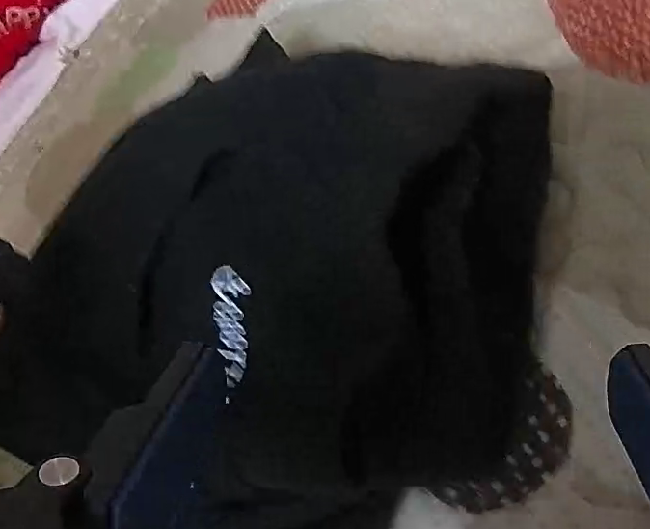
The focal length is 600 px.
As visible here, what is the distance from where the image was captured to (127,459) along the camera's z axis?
80 millimetres

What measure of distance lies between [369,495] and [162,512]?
69 millimetres

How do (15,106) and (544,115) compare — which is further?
(15,106)

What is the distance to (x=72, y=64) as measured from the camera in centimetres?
55.3

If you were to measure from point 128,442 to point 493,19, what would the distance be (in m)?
0.215

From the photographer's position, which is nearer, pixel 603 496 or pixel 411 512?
pixel 603 496

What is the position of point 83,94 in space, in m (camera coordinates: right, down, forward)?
(-0.216, -0.141, 0.476)

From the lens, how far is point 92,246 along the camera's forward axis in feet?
0.679

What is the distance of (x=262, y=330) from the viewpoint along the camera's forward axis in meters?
0.157

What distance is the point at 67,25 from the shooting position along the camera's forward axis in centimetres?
72.0

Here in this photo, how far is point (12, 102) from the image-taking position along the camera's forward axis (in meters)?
0.663

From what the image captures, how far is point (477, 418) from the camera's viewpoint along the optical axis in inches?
5.30

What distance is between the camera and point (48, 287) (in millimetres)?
210

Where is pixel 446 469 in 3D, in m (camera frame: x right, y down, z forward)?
(0.027, 0.049, 0.133)

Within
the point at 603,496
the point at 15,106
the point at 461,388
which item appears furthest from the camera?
the point at 15,106

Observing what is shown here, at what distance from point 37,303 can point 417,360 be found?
0.488 ft

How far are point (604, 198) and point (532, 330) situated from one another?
1.78 inches

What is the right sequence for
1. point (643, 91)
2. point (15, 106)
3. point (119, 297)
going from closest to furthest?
1. point (643, 91)
2. point (119, 297)
3. point (15, 106)

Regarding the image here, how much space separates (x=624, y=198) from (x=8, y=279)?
19.5 centimetres

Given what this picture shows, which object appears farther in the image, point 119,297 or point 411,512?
point 119,297

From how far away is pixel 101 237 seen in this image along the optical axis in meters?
0.206

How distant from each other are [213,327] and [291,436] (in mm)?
42

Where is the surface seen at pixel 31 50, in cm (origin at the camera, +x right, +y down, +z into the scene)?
(-47.0, -31.2, 80.5)
